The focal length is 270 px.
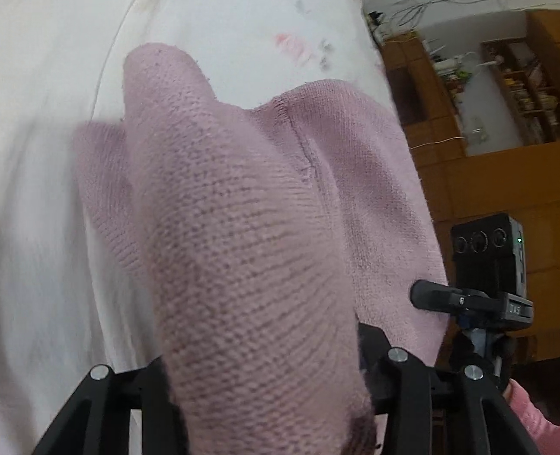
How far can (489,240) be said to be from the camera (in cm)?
18.7

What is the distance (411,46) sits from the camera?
1537 mm

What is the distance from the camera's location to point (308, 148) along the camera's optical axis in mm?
130

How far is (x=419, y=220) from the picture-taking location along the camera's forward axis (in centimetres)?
14.1

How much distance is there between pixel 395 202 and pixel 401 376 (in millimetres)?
99

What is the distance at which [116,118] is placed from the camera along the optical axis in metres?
0.12

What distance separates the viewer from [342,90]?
0.13 meters

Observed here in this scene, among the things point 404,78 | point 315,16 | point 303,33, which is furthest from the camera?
point 404,78

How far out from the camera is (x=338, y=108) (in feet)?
0.43

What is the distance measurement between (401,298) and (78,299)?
166mm

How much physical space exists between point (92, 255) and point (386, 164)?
0.16 m

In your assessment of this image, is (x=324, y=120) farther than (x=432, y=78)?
No

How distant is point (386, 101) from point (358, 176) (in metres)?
0.69

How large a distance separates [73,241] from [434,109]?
1958mm

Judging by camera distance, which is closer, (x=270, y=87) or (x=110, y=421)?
(x=110, y=421)

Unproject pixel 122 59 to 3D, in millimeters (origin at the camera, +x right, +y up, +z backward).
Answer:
(-106, 114, -129)

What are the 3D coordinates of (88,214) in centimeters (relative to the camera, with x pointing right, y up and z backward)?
(-9.4, 0.8, -10.5)

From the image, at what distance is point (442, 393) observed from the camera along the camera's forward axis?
0.06m

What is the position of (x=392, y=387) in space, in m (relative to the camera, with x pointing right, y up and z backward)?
(0.035, -0.049, -0.066)

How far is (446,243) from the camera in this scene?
1390 mm

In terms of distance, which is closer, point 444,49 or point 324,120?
point 324,120

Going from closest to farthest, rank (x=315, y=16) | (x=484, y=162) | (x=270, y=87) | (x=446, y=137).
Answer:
(x=270, y=87) → (x=315, y=16) → (x=484, y=162) → (x=446, y=137)

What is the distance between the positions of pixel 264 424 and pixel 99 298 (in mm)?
99
